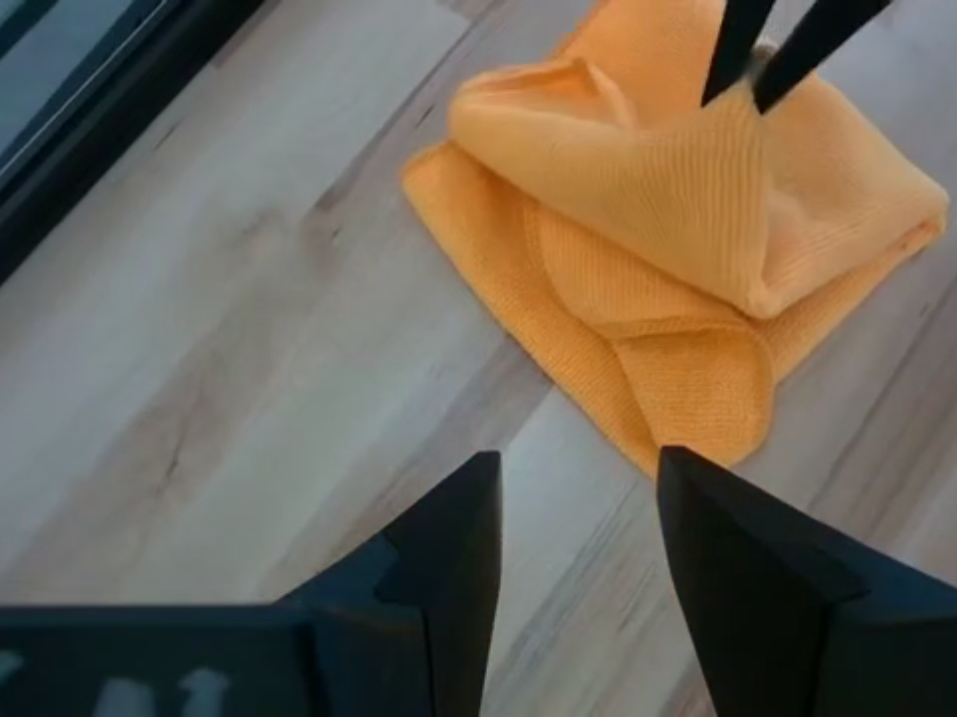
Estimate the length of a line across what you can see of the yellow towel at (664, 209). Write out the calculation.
Actual size ≈ 15.2 cm
Edge pixels: (513, 68), (811, 347)
Size in pixels = √((811 − 513)² + (347 − 68)²) = 408 px
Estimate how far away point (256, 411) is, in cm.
25.8
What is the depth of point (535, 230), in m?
0.243
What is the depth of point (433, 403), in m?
0.251
